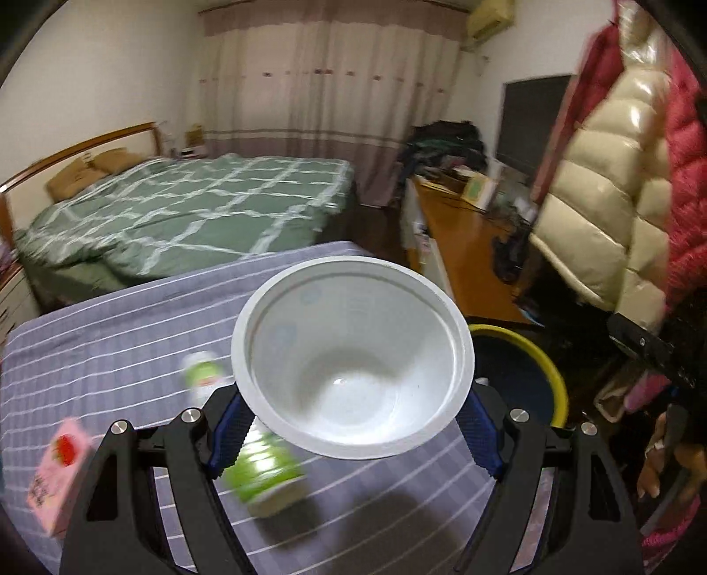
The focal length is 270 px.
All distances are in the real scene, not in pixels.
What is the distance between the spot at pixel [346, 215] and the spot at pixel [457, 202], measured point to point? No need to be exact.
Roughly 684 mm.

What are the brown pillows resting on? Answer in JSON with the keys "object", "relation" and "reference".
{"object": "brown pillows", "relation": "on", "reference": "bed"}

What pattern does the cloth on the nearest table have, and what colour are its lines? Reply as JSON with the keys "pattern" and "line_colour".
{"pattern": "striped", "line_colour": "white"}

What distance is there between the white bowl at [354, 367] and the green bottle at [265, 473]? No need to be exact.
Roughly 97 mm.

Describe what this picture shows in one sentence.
A gripper holds a white bowl above a table with a striped cloth in a bedroom, with a bed, curtains and a wooden desk in the background.

